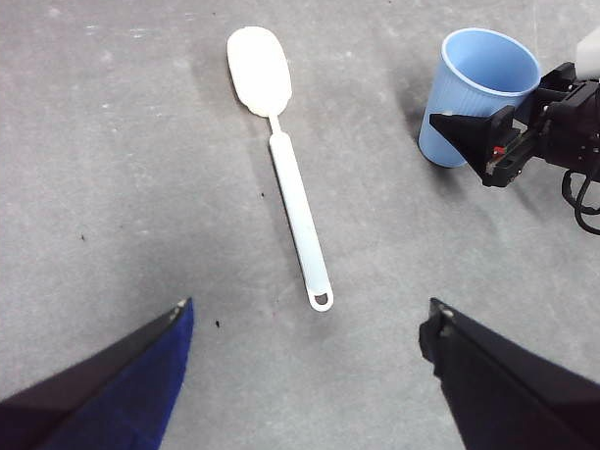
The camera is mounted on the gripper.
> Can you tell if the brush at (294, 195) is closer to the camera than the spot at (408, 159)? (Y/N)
Y.
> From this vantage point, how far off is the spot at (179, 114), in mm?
425 mm.
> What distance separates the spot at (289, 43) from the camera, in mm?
502 mm.
